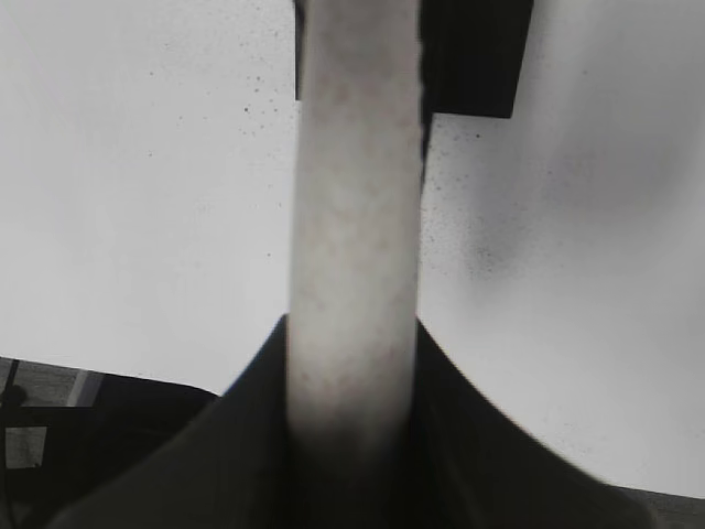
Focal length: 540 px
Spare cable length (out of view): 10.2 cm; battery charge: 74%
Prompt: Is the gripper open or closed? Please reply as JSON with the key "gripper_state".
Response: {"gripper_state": "unclear"}

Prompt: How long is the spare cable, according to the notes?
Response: The spare cable is 10.2 cm long.

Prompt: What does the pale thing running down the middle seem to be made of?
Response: It's too blurry to be sure, but its smooth, mottled, off-white look could be plastic or painted material.

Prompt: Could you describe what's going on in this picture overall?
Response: A long, pale, blurry object with faint brownish mottling runs down the middle of the view, very close to the camera. Behind it is a white surface scattered with small dark specks, with a black, straight-edged shape at the top. Dark, out-of-focus shapes fill much of the bottom edge.

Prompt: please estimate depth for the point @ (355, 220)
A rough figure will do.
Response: 8 cm

